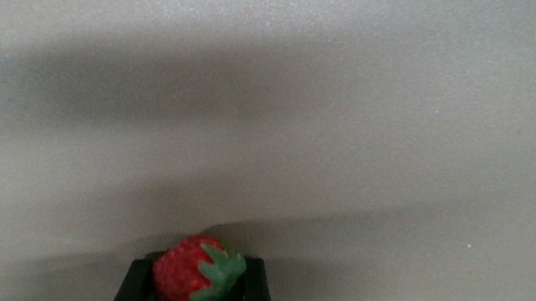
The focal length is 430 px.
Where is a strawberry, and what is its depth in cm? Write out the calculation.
Location: (197, 273)
Edges: (155, 286), (241, 286)
Size in the image = 241 - 155 = 86 px
True size ~ 2.8 cm
Distance = focal length * true size / size in the image = 430 * 2.8 / 86 = 14.0 cm
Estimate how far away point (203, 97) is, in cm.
14.0
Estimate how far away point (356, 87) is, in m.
0.138
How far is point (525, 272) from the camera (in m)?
0.152
